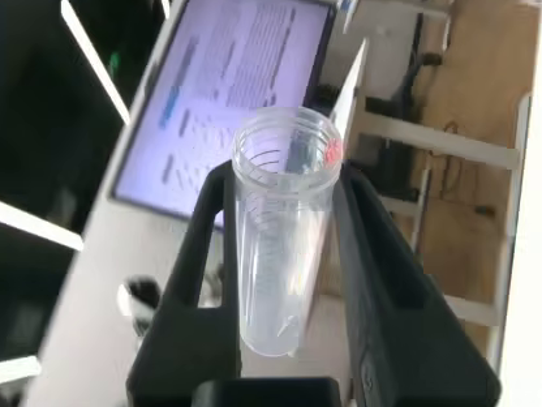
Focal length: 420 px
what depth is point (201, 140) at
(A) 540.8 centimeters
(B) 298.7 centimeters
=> (B)
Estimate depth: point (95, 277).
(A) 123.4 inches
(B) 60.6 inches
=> (A)
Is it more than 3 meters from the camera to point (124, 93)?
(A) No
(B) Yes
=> (B)
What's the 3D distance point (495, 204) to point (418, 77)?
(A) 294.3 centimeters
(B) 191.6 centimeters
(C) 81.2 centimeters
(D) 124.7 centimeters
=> (B)
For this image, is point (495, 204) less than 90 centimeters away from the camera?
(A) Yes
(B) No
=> (B)
